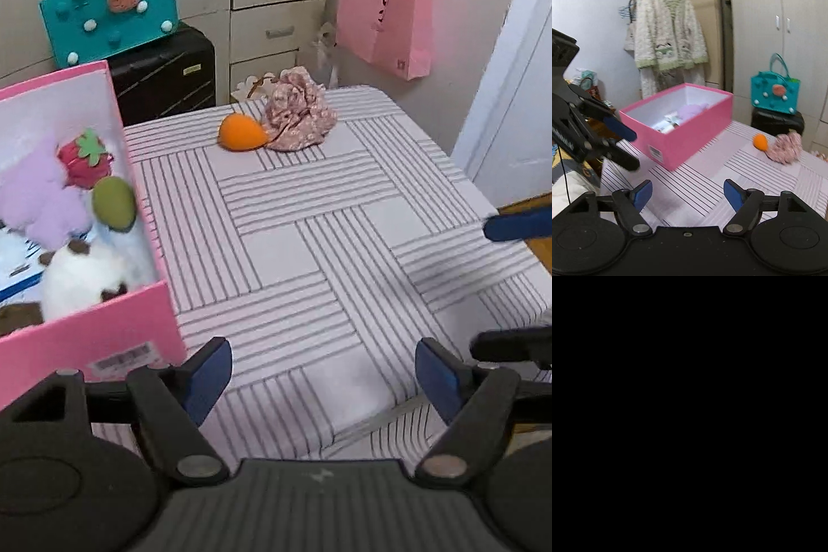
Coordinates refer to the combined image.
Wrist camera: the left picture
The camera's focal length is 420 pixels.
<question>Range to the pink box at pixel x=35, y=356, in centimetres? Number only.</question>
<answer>21.3</answer>
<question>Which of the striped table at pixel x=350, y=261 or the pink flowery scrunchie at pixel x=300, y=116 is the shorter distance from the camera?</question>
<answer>striped table</answer>
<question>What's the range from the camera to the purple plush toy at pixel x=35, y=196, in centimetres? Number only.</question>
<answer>31.3</answer>
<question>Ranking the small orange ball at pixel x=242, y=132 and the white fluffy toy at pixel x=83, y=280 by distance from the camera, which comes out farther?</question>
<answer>small orange ball</answer>
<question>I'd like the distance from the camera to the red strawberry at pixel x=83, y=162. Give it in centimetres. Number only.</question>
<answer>37.7</answer>
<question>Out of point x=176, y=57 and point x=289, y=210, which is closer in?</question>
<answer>point x=289, y=210</answer>
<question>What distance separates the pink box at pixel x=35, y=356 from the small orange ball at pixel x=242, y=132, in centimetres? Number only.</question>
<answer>31.1</answer>
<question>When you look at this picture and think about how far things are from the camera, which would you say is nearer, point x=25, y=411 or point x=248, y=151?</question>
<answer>point x=25, y=411</answer>
